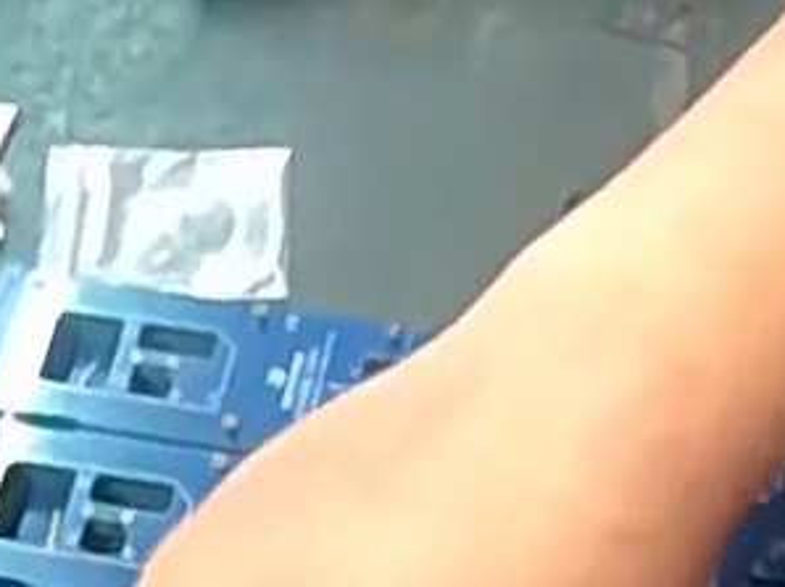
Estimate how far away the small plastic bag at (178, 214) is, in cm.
43.6
